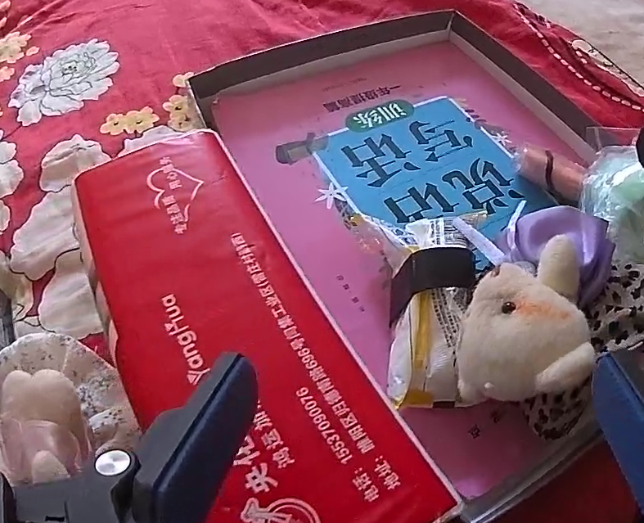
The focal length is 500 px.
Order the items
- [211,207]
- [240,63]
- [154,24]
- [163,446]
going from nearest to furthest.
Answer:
[163,446] < [211,207] < [240,63] < [154,24]

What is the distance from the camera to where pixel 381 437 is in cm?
13.8

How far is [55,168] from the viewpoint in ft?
0.973

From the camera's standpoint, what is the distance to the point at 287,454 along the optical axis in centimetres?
13.4

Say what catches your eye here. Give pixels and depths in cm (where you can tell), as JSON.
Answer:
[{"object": "leopard-print cloth", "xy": [639, 305], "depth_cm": 18.1}, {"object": "clear bag", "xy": [623, 191]}, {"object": "lilac bow", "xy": [589, 239], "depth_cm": 18.4}]

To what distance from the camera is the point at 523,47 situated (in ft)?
1.236

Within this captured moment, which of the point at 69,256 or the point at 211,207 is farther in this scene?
the point at 69,256

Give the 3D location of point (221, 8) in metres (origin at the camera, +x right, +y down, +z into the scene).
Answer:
(-0.102, -0.227, 0.416)

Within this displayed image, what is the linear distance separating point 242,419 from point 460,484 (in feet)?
0.413

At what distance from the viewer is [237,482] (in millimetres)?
128

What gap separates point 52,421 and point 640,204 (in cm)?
26.8

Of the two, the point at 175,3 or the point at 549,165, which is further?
the point at 175,3

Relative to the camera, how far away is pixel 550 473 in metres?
0.173

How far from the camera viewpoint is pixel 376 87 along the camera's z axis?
34.3cm

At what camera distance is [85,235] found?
0.175 meters

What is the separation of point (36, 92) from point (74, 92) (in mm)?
44

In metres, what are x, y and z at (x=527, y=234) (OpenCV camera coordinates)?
(0.087, -0.011, 0.201)

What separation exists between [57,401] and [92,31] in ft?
1.217
